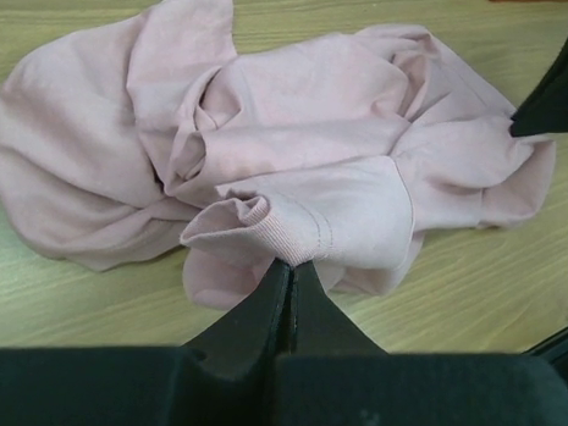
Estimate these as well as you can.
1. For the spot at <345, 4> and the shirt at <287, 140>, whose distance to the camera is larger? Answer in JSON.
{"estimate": "spot at <345, 4>"}
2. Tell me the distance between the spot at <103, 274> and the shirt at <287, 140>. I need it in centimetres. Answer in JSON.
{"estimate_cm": 15.3}
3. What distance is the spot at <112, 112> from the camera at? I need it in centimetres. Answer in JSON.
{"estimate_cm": 32.0}
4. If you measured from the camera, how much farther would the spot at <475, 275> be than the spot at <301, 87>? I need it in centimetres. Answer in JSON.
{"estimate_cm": 7.3}
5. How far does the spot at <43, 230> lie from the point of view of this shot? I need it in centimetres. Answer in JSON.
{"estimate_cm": 30.7}
